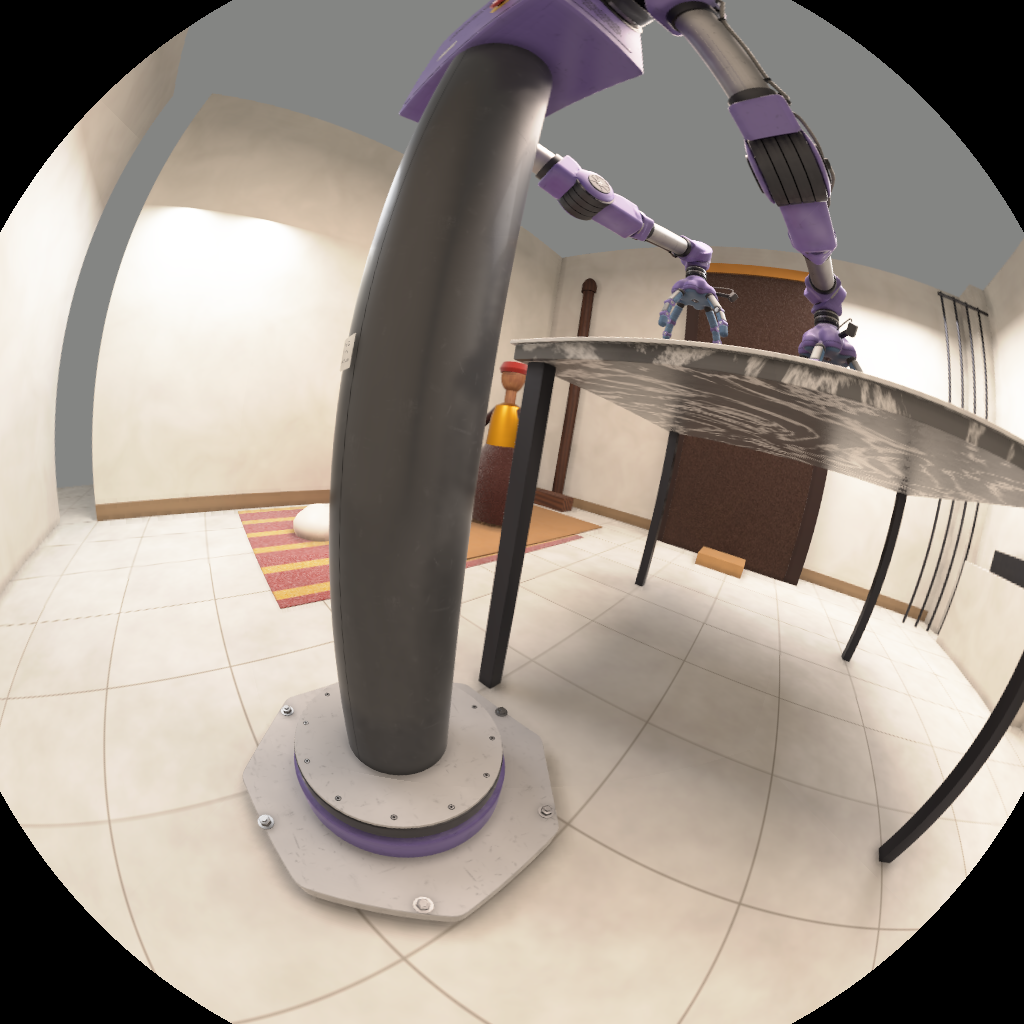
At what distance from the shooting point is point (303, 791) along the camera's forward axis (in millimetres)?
312

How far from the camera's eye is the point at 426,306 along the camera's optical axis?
241mm

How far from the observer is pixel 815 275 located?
13.85 inches

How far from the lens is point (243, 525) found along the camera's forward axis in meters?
1.386

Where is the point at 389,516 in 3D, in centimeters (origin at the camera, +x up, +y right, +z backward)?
(-0.4, -10.1, -27.8)

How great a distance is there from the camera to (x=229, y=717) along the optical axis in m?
0.451

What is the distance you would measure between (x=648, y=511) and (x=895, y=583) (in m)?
2.212

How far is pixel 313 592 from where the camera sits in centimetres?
100.4

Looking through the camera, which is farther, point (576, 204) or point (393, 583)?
point (576, 204)

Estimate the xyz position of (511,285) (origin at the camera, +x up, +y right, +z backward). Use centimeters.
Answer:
(200.6, -0.4, -267.2)

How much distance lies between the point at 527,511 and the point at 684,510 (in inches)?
80.16

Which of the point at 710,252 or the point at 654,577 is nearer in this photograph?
the point at 710,252

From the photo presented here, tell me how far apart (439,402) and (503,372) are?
1.925 m

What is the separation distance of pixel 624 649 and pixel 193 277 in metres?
2.593

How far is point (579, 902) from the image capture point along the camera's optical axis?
0.268m

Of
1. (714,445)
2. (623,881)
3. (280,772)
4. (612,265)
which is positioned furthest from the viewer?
(612,265)

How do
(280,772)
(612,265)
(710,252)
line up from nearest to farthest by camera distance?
(280,772) < (710,252) < (612,265)

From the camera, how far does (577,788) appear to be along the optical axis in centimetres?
49.8

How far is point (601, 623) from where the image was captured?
1.156 meters

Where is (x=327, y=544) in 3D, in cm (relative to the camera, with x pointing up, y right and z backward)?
(-14.4, -81.8, -140.8)

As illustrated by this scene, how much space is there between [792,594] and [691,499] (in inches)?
38.67

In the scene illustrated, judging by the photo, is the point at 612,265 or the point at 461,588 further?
the point at 612,265

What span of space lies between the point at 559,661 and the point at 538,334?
307.4 centimetres
